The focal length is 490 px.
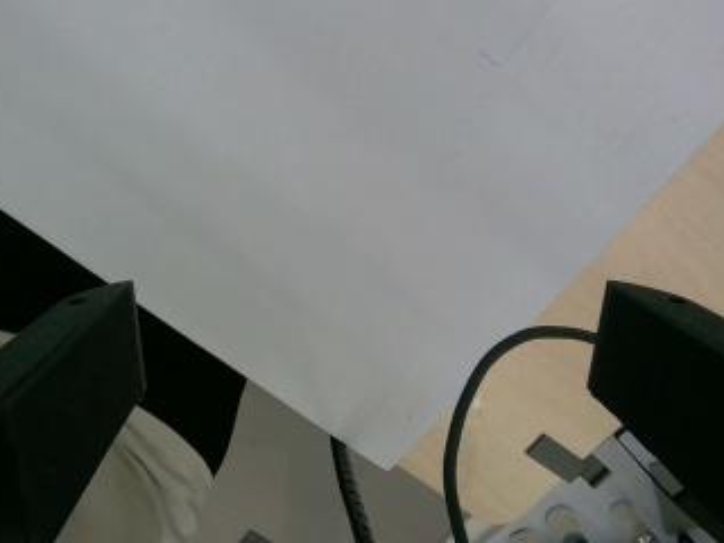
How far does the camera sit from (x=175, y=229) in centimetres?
32.0

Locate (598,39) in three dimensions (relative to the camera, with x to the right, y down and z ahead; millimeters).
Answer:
(139, -137, 302)

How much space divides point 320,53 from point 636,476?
1242 mm

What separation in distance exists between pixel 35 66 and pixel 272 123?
5.99 inches

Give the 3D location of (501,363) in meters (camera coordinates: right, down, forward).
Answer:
(0.103, 0.069, 0.380)

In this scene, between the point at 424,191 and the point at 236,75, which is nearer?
the point at 236,75

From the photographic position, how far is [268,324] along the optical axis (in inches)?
13.44

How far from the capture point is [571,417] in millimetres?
397

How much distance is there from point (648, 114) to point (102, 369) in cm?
34.2

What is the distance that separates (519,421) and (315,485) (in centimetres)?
93.3

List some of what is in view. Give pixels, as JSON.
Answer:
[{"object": "black cable", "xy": [467, 392]}]

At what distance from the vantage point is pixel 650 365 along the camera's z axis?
8.8 cm

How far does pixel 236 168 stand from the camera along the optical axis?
0.311m

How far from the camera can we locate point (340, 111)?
11.98 inches

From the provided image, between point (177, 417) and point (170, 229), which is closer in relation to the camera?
point (170, 229)

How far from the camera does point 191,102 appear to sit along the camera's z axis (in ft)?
0.977

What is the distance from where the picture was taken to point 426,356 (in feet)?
1.160

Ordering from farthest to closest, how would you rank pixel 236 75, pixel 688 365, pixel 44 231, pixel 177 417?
pixel 177 417, pixel 44 231, pixel 236 75, pixel 688 365
